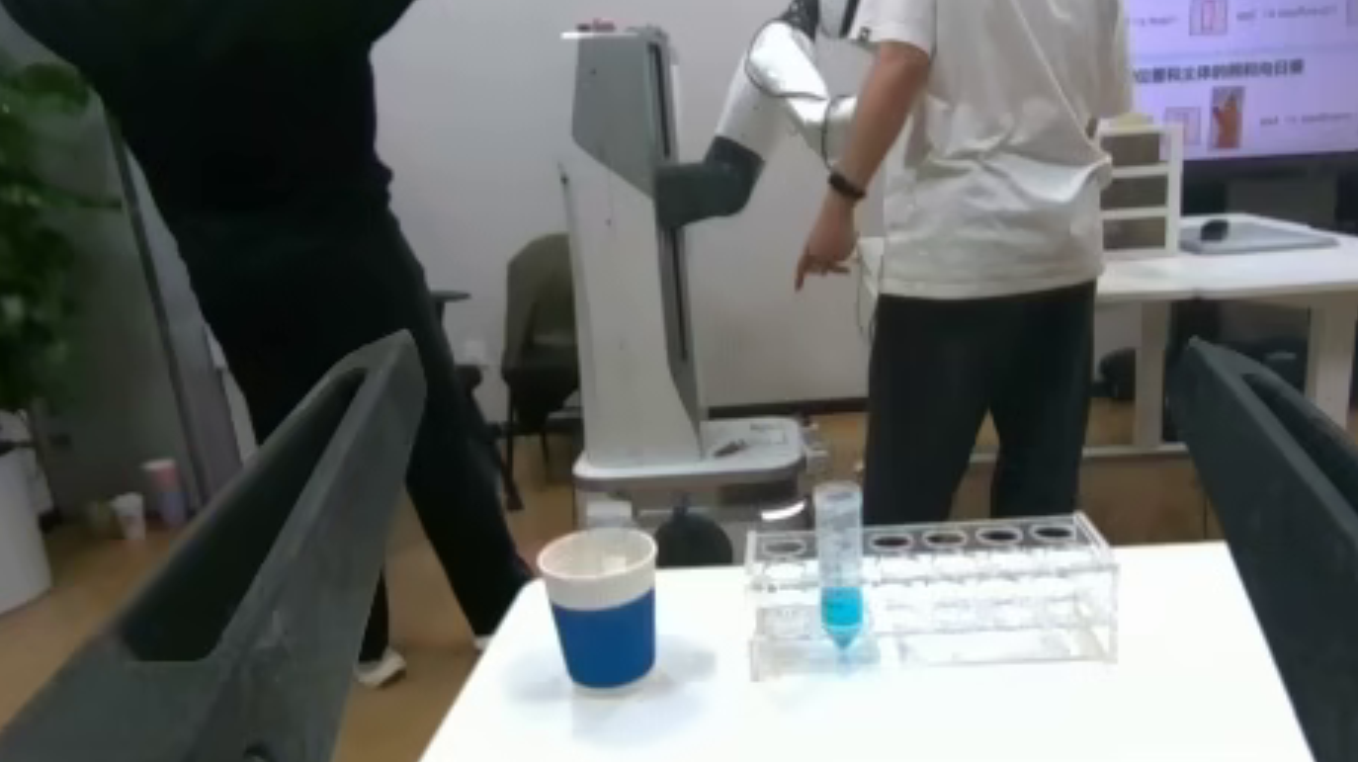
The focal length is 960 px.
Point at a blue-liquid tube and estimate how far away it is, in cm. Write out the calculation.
Pixel: (840, 496)
Endpoints: (838, 484), (843, 647)
Size in the image = sqrt((843 - 838)^2 + (647 - 484)^2) = 163 px
Real size ≈ 10.8 cm
Depth = focal length * real size / size in the image = 960 * 10.8 / 163 = 63.6 cm
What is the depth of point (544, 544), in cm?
267.1
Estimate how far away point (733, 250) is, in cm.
361.9
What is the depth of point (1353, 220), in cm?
313.4
